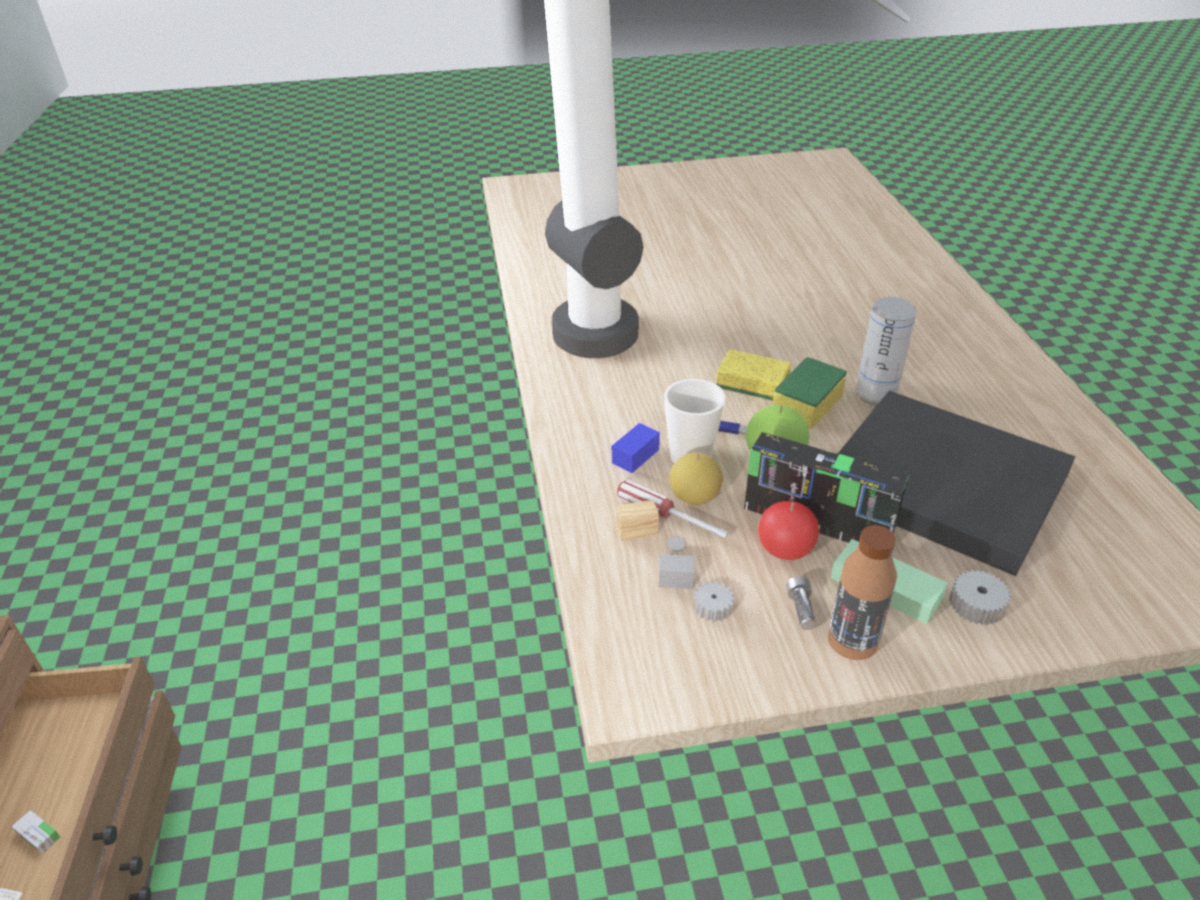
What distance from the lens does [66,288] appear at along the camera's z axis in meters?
3.270

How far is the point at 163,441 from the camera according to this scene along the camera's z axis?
260.3 centimetres

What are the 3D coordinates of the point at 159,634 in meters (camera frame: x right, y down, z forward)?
(-0.975, 0.408, 2.076)

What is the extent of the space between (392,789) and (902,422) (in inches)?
47.45

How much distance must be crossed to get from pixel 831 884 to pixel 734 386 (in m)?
0.955

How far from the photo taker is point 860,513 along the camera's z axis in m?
0.985

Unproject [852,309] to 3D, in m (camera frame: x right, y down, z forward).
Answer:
(0.374, -0.208, 1.389)

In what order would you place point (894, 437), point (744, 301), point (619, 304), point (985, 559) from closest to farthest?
point (985, 559), point (894, 437), point (619, 304), point (744, 301)

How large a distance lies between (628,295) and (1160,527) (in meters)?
0.768

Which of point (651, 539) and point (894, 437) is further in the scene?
point (894, 437)

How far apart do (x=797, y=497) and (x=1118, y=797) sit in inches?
47.49

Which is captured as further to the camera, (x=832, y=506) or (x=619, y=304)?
(x=619, y=304)

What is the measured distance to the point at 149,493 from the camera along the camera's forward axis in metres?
2.437

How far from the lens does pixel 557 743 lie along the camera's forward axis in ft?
6.069

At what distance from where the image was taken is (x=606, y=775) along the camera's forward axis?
1.795 meters

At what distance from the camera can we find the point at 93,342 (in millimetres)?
2999

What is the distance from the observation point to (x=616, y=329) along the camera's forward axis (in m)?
1.291
